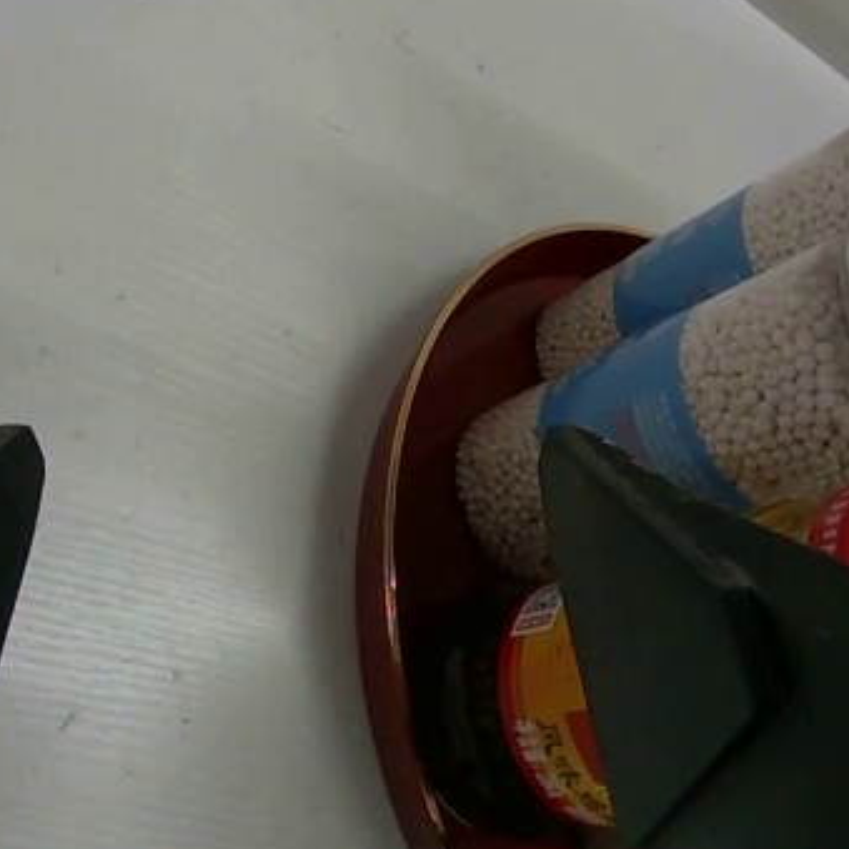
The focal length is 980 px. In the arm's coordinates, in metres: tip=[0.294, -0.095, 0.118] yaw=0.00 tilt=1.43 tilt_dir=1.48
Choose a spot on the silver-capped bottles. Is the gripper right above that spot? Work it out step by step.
Silver-capped bottles: pixel (787, 381)
Spot straight below the gripper: (41, 602)
Offset right in the image ≈ 0.121 m
Offset up in the image ≈ 0.041 m
Image right, in the arm's axes = (cos(yaw), sin(yaw)) = (cos(0.00), sin(0.00)) = (1.000, 0.000)
Image up, in the arm's axes = (-sin(yaw), cos(yaw)) = (0.000, 1.000)
Move = offset right × image right + offset up × image up = 0.121 × (1.000, 0.000) + 0.041 × (0.000, 1.000) = (0.121, 0.041) m
Goal = tip + move = (0.294, -0.095) + (0.121, 0.041) = (0.415, -0.054) m
Length of the move = √(0.121² + 0.041²) = 0.128 m
Lined up (within 0.02 m)? 0.128 ≥ 0.02, so no
